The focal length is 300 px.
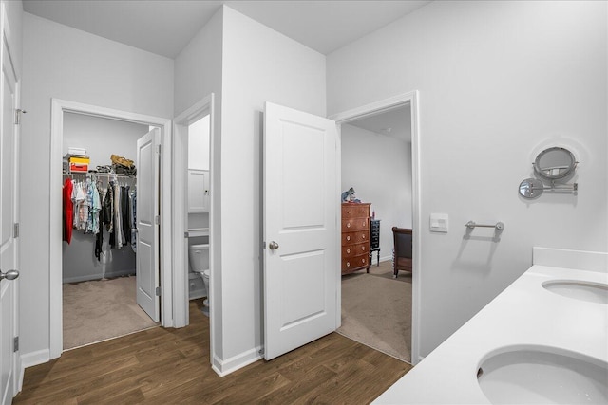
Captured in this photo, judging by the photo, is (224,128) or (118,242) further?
(118,242)

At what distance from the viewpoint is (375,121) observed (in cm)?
550

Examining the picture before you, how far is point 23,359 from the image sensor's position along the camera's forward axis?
2.16 meters

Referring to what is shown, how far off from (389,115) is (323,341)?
12.8 feet

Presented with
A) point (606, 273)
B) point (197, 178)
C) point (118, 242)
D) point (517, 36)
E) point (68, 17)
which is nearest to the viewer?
point (606, 273)

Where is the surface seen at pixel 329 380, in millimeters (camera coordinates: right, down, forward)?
(172, 1217, 2018)

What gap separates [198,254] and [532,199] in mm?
3196

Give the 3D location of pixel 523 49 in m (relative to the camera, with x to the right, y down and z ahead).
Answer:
(1.28, -0.89, 1.73)

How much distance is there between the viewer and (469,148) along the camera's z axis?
6.37ft

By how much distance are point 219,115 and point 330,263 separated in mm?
1589

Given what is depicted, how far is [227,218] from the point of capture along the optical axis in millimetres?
2189

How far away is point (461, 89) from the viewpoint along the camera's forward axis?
77.8 inches

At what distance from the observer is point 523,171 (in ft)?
5.69

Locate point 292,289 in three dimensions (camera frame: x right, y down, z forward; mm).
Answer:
(-97, 716, 2426)

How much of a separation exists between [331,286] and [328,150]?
4.17ft

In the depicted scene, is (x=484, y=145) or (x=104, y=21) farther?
(x=104, y=21)

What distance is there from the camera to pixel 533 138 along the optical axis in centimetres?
170

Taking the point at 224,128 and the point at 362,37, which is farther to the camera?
the point at 362,37

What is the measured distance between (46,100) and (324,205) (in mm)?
2381

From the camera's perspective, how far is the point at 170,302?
2885mm

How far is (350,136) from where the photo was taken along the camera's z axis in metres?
5.71

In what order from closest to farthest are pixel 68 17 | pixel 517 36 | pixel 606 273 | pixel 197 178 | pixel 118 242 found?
pixel 606 273, pixel 517 36, pixel 68 17, pixel 197 178, pixel 118 242

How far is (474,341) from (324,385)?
1.56m
